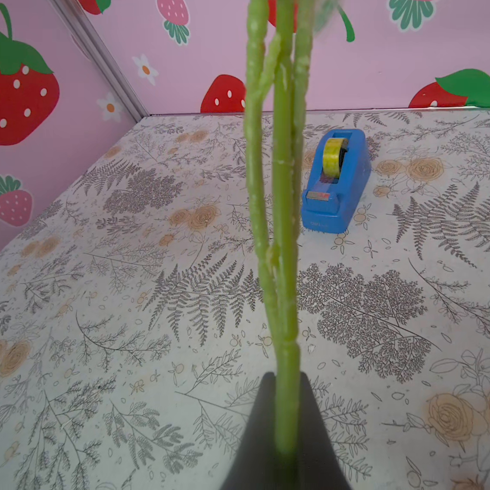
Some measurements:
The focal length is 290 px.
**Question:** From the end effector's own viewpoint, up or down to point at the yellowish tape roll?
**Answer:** up

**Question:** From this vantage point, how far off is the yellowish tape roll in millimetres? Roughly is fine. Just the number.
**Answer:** 318

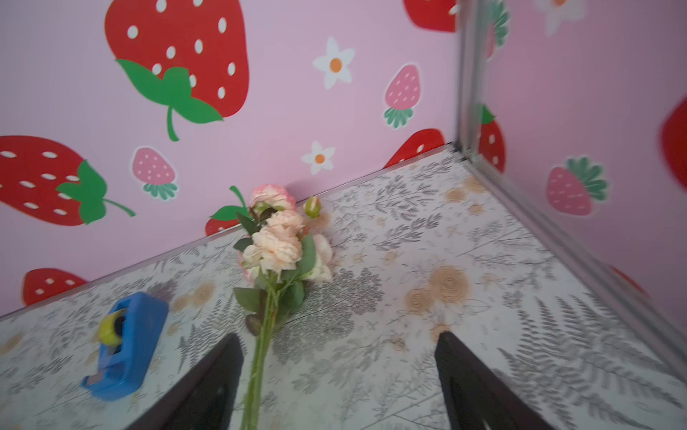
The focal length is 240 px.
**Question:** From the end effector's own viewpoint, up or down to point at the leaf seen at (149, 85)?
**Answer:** up

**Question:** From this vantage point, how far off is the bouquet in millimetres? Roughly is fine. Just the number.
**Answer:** 309

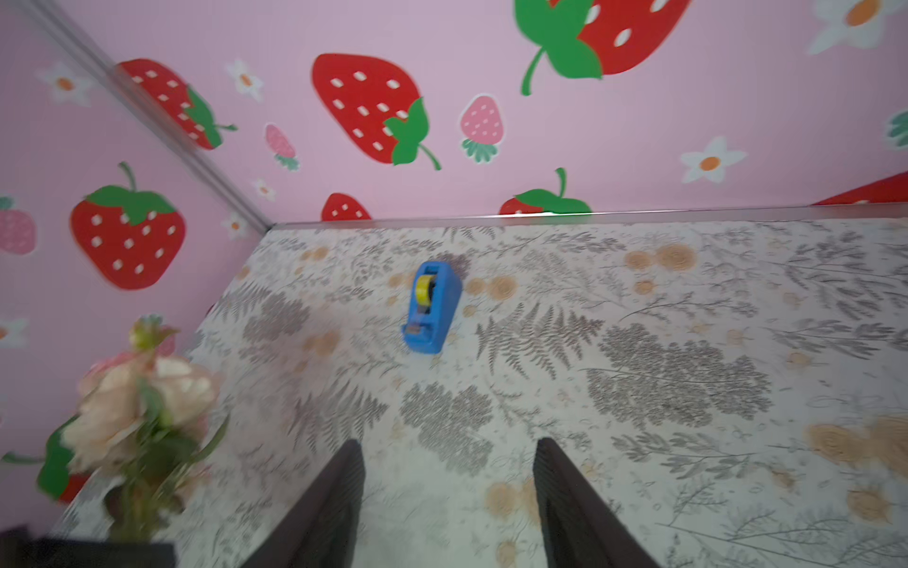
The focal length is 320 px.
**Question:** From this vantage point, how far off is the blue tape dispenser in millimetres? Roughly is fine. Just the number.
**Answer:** 444

